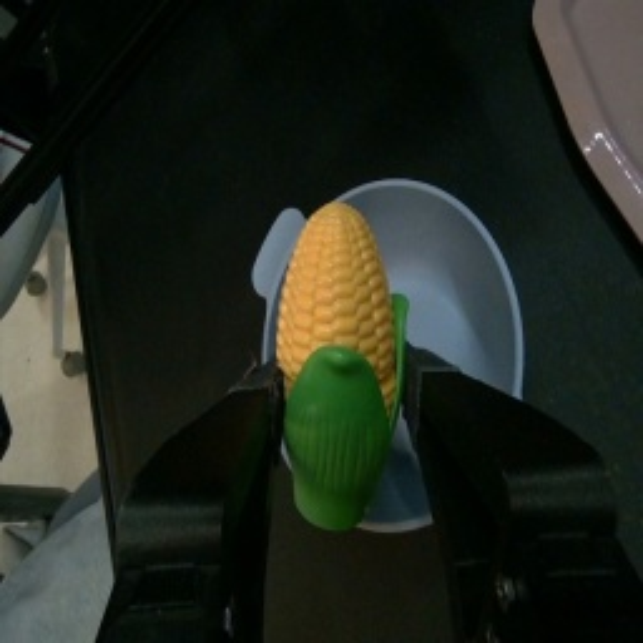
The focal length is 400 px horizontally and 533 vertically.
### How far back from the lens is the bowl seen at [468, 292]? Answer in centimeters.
18.9

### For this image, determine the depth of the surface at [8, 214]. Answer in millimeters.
404

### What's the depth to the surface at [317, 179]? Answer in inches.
10.5

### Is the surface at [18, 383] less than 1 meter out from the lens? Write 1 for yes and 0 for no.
0

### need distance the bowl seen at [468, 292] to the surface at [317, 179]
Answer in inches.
4.8

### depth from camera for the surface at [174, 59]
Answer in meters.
0.355

